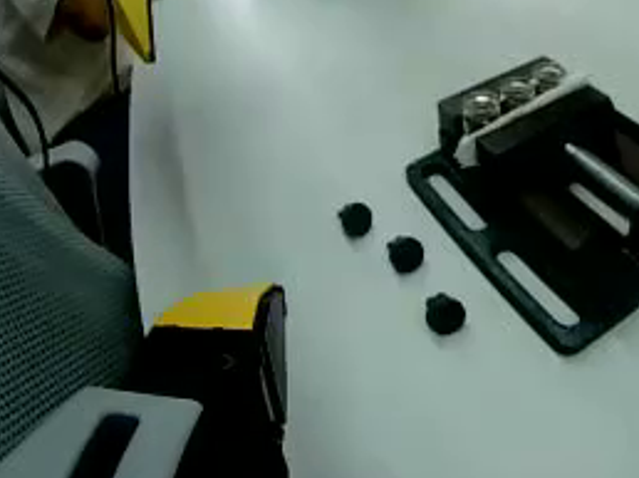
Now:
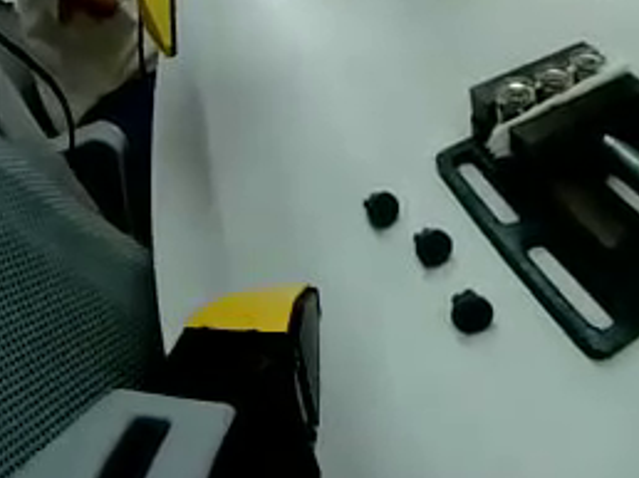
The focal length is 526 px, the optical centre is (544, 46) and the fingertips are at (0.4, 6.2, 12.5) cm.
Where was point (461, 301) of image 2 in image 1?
[434, 304]
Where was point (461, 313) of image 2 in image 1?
[435, 315]
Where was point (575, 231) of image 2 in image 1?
[541, 235]
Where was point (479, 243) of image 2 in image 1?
[449, 249]
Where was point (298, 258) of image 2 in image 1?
[272, 267]
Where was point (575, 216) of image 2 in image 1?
[541, 221]
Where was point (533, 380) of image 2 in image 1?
[505, 378]
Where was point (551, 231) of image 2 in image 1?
[518, 236]
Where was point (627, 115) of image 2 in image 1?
[587, 124]
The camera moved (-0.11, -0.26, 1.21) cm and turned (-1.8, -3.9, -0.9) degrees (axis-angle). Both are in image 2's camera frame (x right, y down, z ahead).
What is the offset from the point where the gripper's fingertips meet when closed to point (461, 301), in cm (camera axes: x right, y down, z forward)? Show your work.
Match in image 1: (434, 304)
Lens distortion: too large to triangulate
Depth by eye ≈ 20.6 cm
Right of the camera ≈ -3.6 cm
Down from the camera ≈ 11.0 cm
Offset = (right, down, depth) - fingertips = (-3.6, 11.0, 20.6) - (0.4, 6.2, 12.5) = (-4.0, 4.8, 8.1) cm
Between the fingers? no
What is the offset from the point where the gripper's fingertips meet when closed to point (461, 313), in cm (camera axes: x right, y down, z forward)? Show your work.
Match in image 1: (435, 315)
Lens distortion: too large to triangulate
Depth by eye ≈ 20.4 cm
Right of the camera ≈ -3.6 cm
Down from the camera ≈ 11.5 cm
Offset = (right, down, depth) - fingertips = (-3.6, 11.5, 20.4) - (0.4, 6.2, 12.5) = (-4.0, 5.3, 7.9) cm
Between the fingers? no
